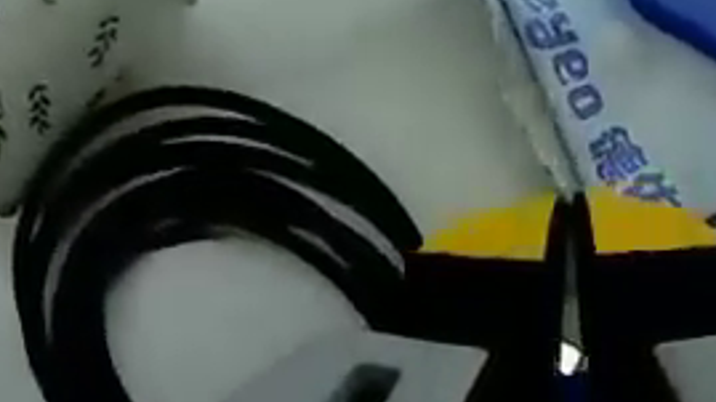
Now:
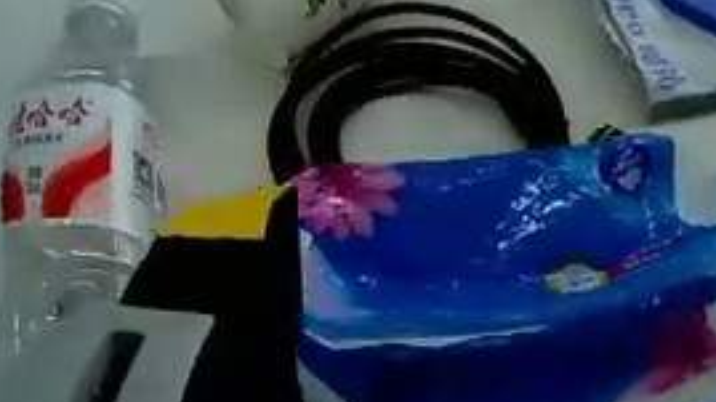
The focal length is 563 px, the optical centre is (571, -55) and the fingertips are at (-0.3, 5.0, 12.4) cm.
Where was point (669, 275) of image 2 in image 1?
out of view
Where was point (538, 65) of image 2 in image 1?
[369, 174]
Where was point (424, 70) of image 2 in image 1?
[192, 205]
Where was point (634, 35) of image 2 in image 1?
[582, 119]
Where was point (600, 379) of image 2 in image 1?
out of view
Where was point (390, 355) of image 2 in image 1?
out of view
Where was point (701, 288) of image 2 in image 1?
out of view
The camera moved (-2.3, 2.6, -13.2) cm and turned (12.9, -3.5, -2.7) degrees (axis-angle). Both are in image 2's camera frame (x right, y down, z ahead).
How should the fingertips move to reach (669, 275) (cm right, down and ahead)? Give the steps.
Same point in image 1: out of view, so can't triangulate
Depth: about 13.3 cm
Right of the camera: about 2.7 cm
Down from the camera: about 9.0 cm
Offset = (right, down, depth) - fingertips = (2.7, 9.0, 13.3) - (-0.3, 5.0, 12.4) = (3.0, 4.0, 0.9) cm
Between the fingers? no
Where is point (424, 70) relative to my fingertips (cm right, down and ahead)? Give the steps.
Same point in image 1: (192, 205)
Lens distortion: too large to triangulate
Depth: about 22.0 cm
Right of the camera: about -6.0 cm
Down from the camera: about 5.1 cm
Offset = (right, down, depth) - fingertips = (-6.0, 5.1, 22.0) - (-0.3, 5.0, 12.4) = (-5.7, 0.1, 9.6) cm
Between the fingers? no
